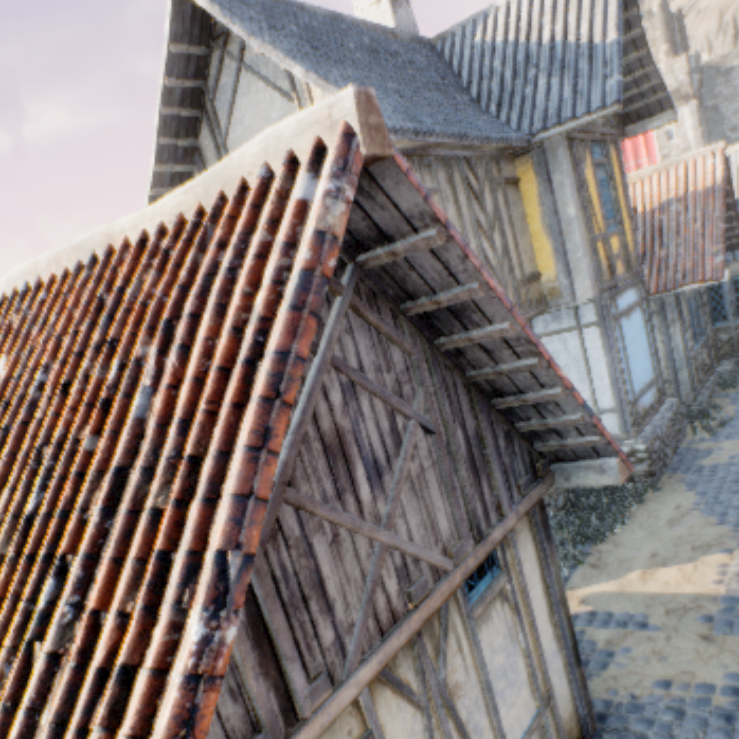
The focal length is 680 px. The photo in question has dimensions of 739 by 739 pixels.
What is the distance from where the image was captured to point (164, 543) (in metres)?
2.61

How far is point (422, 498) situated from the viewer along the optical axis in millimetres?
4598

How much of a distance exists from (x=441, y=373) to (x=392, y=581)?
5.38 feet

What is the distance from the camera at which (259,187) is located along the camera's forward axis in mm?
3745

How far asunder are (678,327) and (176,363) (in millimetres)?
16707

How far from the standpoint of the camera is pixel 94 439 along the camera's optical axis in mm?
3447

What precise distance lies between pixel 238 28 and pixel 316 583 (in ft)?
27.7

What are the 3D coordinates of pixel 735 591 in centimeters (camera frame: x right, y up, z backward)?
(501, -307, -899)

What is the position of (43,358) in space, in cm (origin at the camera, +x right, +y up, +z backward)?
(-215, 5, -449)

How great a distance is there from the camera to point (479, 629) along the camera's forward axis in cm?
540

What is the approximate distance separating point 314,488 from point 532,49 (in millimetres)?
12514

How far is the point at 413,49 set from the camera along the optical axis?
14.6m

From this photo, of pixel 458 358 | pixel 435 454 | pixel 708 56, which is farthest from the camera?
pixel 708 56

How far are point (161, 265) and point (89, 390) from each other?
85 centimetres

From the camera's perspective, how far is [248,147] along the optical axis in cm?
390

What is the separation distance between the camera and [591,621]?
921 cm

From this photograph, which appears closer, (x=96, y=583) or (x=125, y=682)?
(x=125, y=682)

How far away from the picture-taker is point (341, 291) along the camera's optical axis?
4221 millimetres

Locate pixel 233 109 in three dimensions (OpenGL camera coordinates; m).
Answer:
(-2.09, 3.90, -11.09)

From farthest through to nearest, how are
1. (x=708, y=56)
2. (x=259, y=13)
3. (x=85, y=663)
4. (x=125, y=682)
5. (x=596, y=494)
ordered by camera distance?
1. (x=708, y=56)
2. (x=596, y=494)
3. (x=259, y=13)
4. (x=85, y=663)
5. (x=125, y=682)

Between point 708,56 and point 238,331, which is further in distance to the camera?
point 708,56

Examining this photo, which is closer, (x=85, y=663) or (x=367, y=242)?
(x=85, y=663)

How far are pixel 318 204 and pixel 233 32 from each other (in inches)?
303
